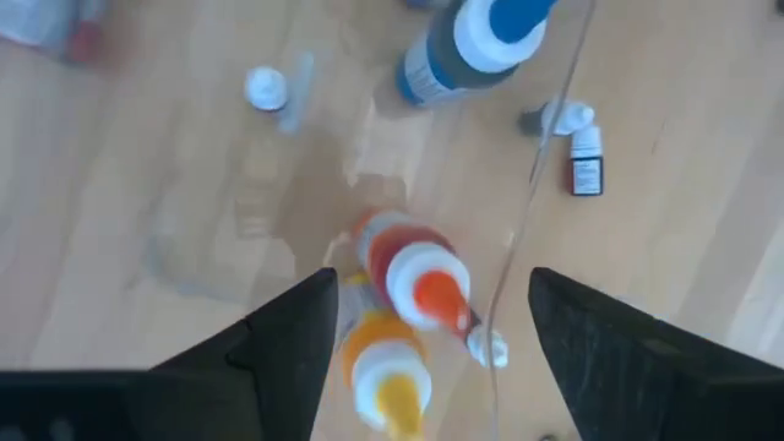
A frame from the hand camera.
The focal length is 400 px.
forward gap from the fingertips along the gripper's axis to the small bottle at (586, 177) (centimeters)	13.3
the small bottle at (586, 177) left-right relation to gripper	right
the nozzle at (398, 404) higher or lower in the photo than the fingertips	lower
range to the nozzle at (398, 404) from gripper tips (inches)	1.9
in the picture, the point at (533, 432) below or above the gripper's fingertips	below
